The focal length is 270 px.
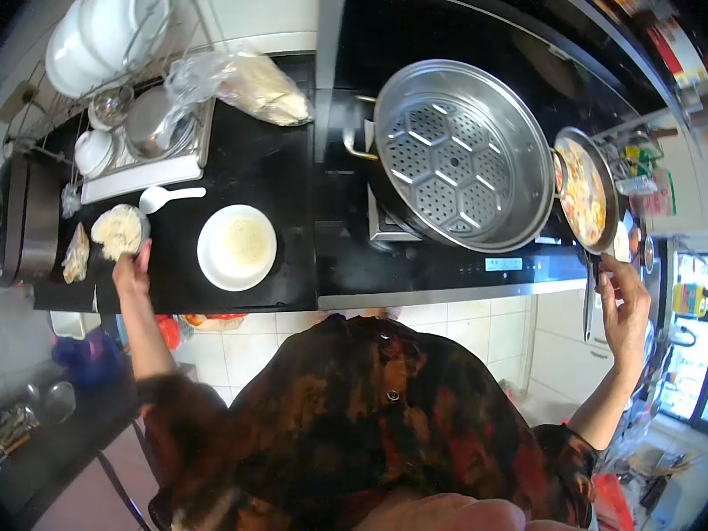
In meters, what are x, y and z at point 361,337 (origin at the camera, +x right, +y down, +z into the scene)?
(0.009, 0.089, 0.327)

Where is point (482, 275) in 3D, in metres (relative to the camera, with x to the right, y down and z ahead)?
(0.295, 0.020, 0.580)

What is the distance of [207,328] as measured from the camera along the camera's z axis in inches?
40.59

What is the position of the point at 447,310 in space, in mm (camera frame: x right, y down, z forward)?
(486, 231, 1350)

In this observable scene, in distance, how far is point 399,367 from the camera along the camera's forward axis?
11.17 inches

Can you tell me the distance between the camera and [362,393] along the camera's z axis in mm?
255

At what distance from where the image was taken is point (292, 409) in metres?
0.232

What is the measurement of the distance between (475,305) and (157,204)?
146.5cm

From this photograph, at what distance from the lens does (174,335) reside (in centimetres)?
91.3

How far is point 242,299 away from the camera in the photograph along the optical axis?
1.752ft

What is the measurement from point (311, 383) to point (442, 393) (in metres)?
0.137

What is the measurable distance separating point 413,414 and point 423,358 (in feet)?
0.263

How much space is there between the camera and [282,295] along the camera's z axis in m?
0.539

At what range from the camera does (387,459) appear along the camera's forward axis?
179mm

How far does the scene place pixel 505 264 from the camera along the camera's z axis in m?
0.587
